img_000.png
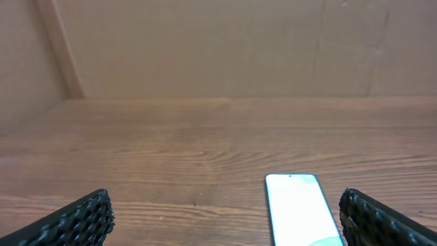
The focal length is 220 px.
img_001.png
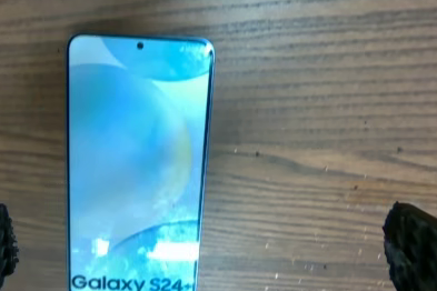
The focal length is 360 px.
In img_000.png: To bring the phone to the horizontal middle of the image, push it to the left.
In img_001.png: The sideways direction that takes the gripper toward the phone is left.
